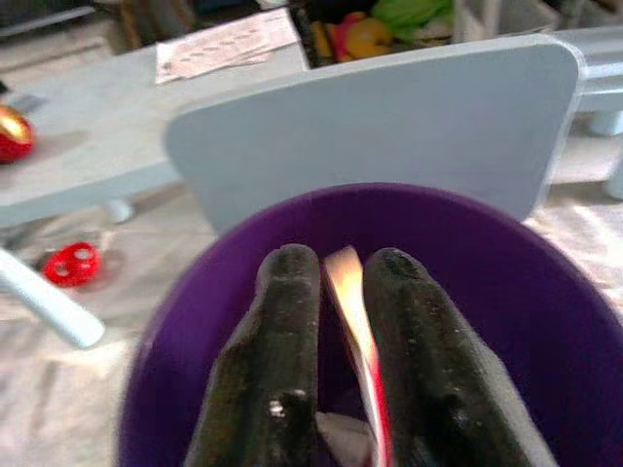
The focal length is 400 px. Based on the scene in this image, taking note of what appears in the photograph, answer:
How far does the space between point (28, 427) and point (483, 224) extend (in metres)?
1.071

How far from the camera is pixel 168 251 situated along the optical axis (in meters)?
1.142

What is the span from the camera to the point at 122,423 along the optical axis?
0.224m

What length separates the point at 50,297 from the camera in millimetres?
858

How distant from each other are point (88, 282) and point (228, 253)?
1.015 m

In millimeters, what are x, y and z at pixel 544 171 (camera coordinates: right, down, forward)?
(221, -60, 380)

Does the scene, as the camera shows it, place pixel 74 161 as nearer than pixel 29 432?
Yes

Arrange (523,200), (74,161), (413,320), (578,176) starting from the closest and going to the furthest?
1. (413,320)
2. (523,200)
3. (74,161)
4. (578,176)

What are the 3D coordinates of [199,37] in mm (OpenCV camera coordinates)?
(-266, -454, 911)

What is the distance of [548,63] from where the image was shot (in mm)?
316

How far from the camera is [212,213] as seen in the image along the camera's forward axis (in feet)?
1.394

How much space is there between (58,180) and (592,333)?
729 mm

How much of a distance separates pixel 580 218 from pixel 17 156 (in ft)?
3.872

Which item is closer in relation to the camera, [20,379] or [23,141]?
[23,141]

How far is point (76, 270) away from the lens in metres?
1.095

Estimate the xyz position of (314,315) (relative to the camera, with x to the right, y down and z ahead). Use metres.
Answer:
(0.000, 0.015, 0.072)

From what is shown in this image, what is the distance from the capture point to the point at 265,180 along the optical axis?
0.395m

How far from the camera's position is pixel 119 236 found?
4.027ft

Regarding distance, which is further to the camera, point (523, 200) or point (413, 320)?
point (523, 200)

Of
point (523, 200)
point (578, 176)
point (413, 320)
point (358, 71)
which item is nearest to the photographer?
point (413, 320)

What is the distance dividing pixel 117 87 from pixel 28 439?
793mm

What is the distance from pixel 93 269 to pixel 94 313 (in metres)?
0.128

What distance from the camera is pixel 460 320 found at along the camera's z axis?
0.070m
